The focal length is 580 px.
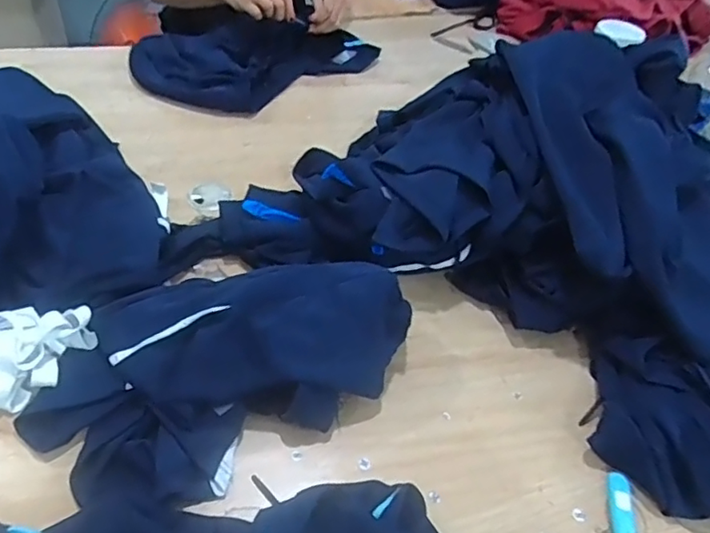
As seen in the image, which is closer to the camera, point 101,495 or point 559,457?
point 101,495

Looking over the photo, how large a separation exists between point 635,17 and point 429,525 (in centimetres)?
111.0

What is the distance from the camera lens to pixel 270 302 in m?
0.578

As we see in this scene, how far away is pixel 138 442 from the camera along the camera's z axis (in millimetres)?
530

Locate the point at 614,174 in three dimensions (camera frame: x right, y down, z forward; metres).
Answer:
(0.272, -0.097, 0.638)

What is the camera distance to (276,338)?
0.561m

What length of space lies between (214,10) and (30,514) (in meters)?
0.964

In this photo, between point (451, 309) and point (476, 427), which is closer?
point (476, 427)

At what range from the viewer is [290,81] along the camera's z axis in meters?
1.040

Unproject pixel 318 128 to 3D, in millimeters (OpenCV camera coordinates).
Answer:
(-63, -223, 946)

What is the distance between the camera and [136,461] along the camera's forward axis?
1.695 ft

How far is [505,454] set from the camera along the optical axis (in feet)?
1.905

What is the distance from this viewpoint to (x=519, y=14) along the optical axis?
1.345 m

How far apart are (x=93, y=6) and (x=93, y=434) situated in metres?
1.879

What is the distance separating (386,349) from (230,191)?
1.174ft

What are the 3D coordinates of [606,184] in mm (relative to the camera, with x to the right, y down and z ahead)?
(262, -85, 634)

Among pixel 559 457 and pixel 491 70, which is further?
pixel 491 70

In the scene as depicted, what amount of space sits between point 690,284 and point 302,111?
628mm

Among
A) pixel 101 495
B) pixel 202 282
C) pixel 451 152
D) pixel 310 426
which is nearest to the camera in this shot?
pixel 101 495

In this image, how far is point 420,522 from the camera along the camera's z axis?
0.487m

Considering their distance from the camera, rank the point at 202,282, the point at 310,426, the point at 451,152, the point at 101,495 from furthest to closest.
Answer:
the point at 451,152, the point at 202,282, the point at 310,426, the point at 101,495

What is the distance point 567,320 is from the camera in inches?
25.68
